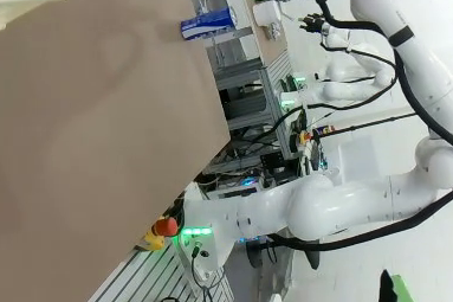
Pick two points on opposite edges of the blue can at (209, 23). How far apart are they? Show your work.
Physical size ≈ 13.1 cm
Opposite edges: (182, 31), (235, 16)
Size in the image = √((235 − 182)² + (31 − 16)²) = 55 px
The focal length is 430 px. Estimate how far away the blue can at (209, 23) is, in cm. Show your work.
Depth = focal length × physical size ÷ size in the image = 430 × 13.1 ÷ 55 = 102.4 cm
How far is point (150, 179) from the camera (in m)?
0.750
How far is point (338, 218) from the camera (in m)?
0.951
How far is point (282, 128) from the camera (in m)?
2.594
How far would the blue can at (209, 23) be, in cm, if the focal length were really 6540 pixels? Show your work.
Depth = focal length × physical size ÷ size in the image = 6540 × 13.1 ÷ 55 = 1557.7 cm
